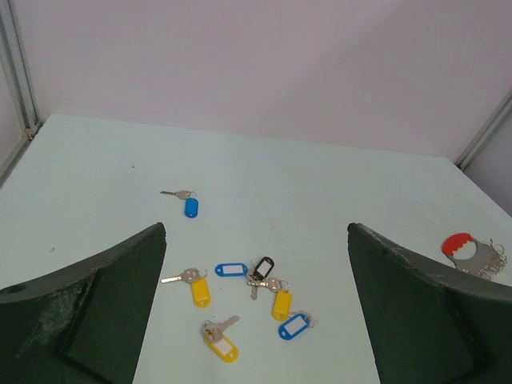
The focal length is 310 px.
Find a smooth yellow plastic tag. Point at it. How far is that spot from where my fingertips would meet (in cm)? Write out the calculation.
Where the fingertips would meet: at (254, 231), depth ≈ 14.9 cm
Smooth yellow plastic tag: at (283, 298), depth ≈ 44.7 cm
Forward = object depth - fingertip depth = 44.7 - 14.9 = 29.8 cm
Right of the fingertips ≈ 3.8 cm
Down from the fingertips ≈ 13.1 cm
Distance = sqrt(forward^2 + right^2 + down^2) = sqrt(29.8^2 + 3.8^2 + 13.1^2) = 32.8 cm
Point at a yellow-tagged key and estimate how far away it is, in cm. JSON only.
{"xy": [225, 348], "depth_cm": 37.9}
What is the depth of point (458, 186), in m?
0.843
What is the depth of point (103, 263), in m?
0.096
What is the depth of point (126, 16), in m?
0.569
